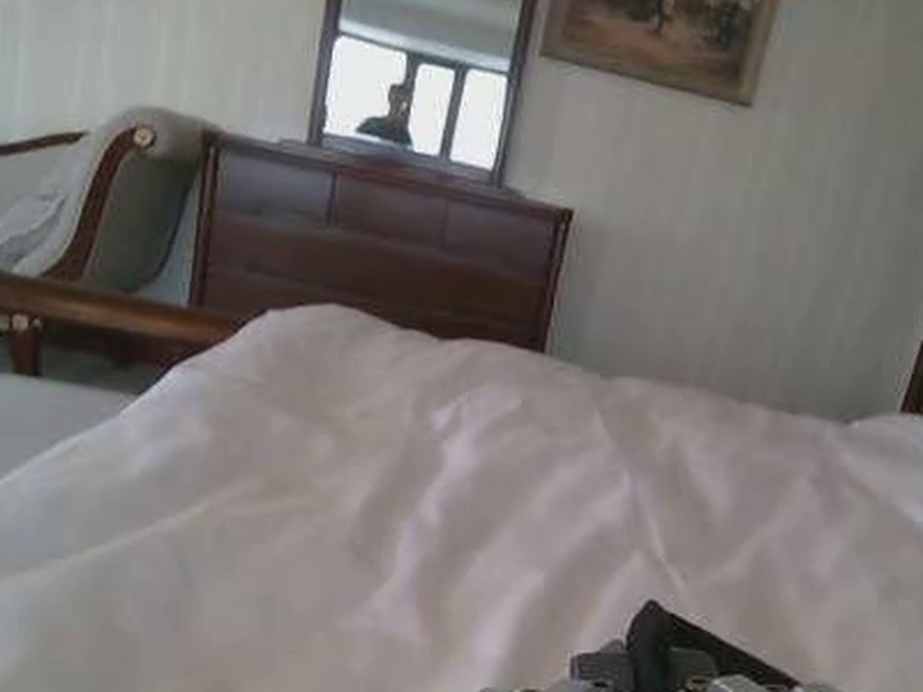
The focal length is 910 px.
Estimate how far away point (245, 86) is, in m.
3.166
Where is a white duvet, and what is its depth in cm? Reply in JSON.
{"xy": [354, 522], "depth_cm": 66.1}
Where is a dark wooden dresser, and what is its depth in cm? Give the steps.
Pixel: (446, 257)
Edge pixels: (202, 222), (556, 272)
Apparent size = √((556 − 202)² + (272 − 222)²) = 358 px
Actual size ≈ 112.1 cm
Distance from the camera = focal length × actual size / apparent size = 910 × 112.1 / 358 = 284.9 cm
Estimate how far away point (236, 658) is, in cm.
46.8
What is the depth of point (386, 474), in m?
0.786
